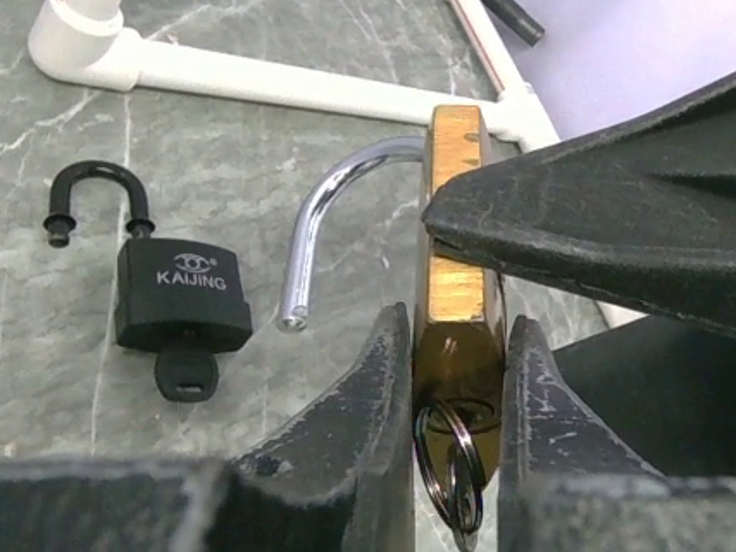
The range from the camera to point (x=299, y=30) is 54.8 cm.
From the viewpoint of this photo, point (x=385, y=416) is 9.3 cm away.
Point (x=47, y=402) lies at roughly 33.1 cm from the camera.
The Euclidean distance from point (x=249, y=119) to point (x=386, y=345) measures 37.8 cm.
